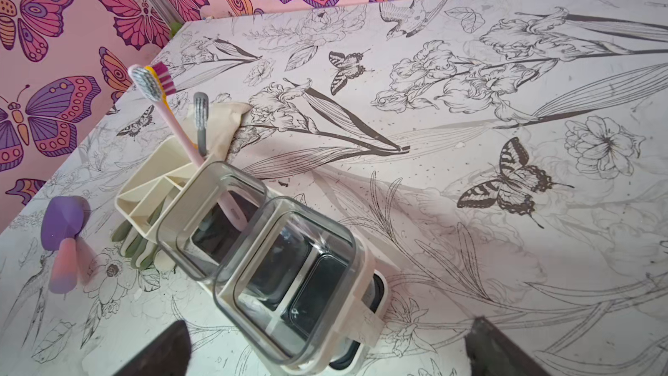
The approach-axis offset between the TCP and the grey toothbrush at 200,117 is 141 mm.
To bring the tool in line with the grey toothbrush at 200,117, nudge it left.
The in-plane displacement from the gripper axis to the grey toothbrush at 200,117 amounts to 96 mm left and 32 mm up.
